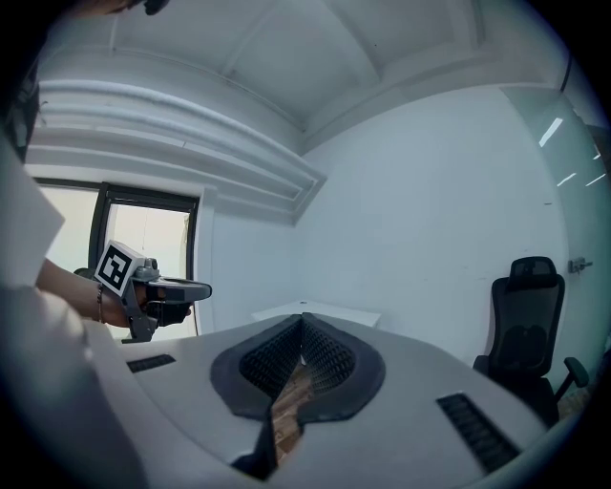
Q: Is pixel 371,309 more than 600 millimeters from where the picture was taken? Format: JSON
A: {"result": true}
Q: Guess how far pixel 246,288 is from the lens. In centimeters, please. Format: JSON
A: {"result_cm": 122.1}
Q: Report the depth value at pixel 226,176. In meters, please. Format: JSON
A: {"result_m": 1.164}
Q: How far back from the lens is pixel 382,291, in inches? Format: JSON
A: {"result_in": 39.0}
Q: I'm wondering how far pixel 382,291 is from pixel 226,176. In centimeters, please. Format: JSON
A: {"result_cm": 164.4}
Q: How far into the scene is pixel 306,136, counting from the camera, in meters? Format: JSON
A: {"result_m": 1.792}
